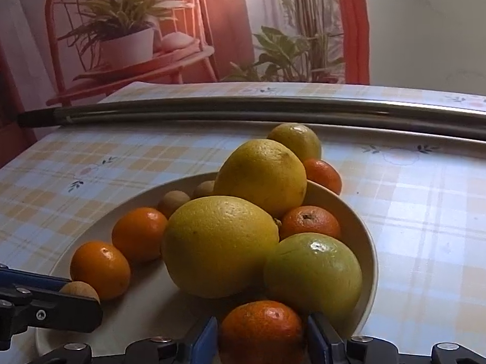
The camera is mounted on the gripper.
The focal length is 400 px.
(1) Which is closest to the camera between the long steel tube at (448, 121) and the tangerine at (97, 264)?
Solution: The tangerine.
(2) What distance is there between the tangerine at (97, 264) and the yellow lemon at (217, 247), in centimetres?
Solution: Approximately 8.1 centimetres.
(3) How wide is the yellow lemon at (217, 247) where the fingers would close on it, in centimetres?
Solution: Approximately 5.5 centimetres.
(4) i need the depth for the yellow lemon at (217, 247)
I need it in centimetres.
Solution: Approximately 19.0 centimetres.
